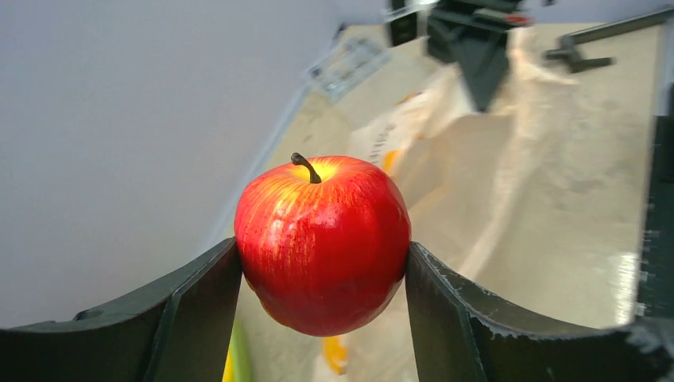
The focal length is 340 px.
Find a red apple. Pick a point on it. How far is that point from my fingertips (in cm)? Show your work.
Where the fingertips would meet: at (323, 250), depth ≈ 14.8 cm
Red apple: at (321, 219), depth ≈ 11.5 cm
Forward = object depth − fingertip depth = 11.5 − 14.8 = -3.3 cm
Right of the fingertips ≈ 0.1 cm
Down from the fingertips ≈ -1.6 cm
Straight-line distance = √(forward² + right² + down²) = √((-3.3)² + 0.1² + (-1.6)²) = 3.7 cm
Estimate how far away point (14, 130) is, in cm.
44.6
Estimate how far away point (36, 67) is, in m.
0.453
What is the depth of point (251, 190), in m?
0.132
